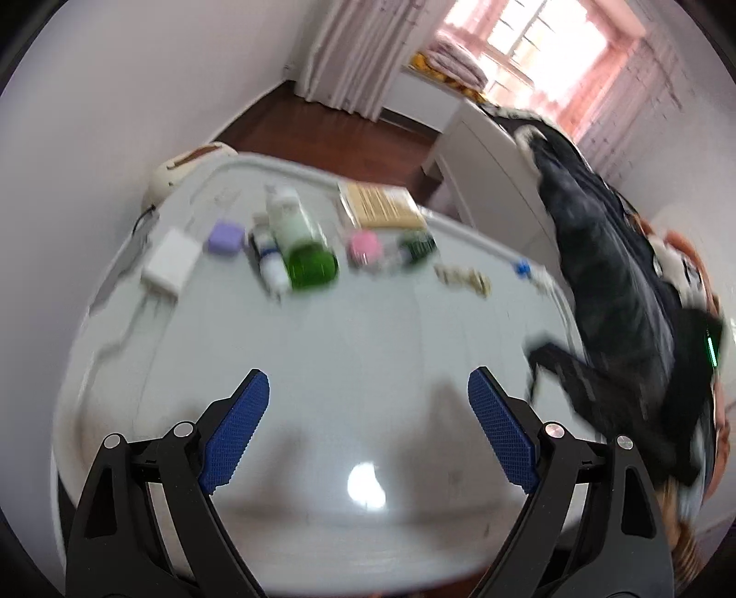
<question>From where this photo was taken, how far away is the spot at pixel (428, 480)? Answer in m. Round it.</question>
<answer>0.20 m</answer>
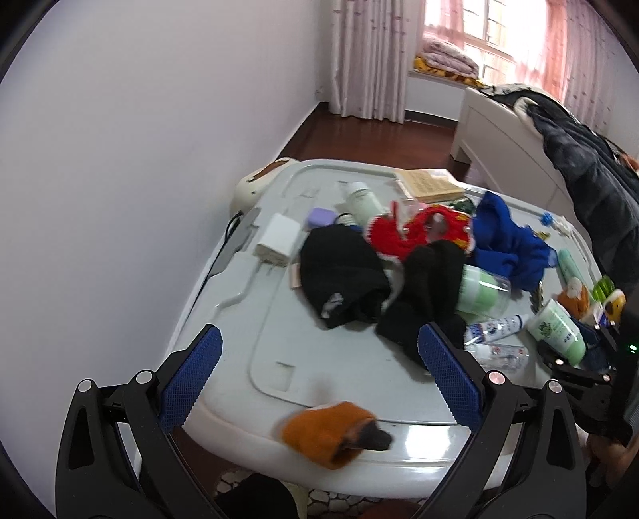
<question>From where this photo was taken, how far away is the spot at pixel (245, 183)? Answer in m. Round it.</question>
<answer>0.62 m</answer>
